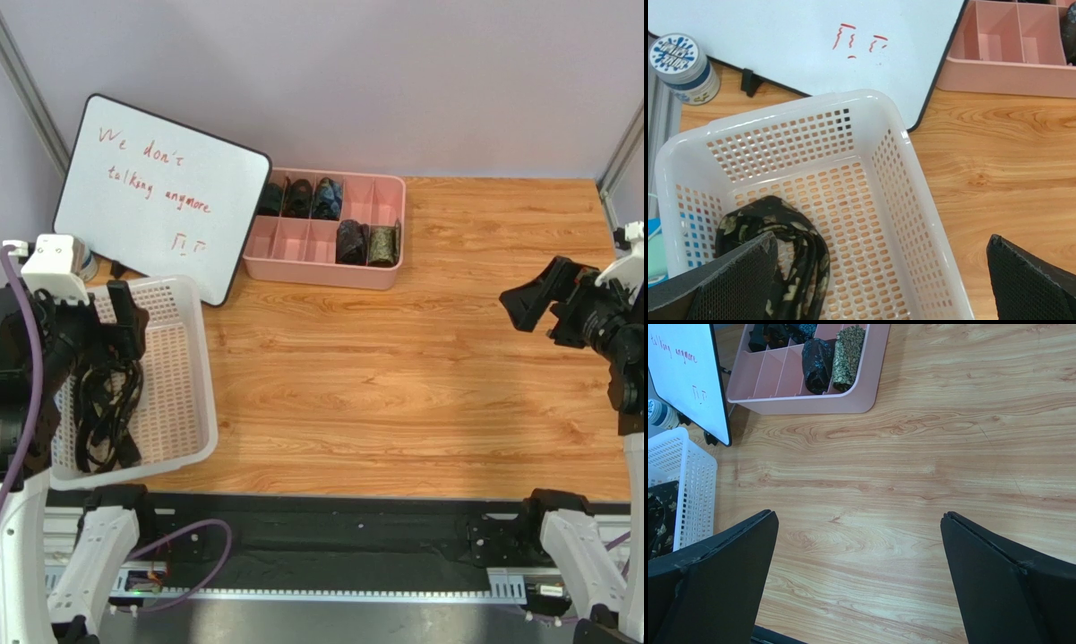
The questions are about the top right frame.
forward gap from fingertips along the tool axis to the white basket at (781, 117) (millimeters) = 237
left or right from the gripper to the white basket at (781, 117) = left
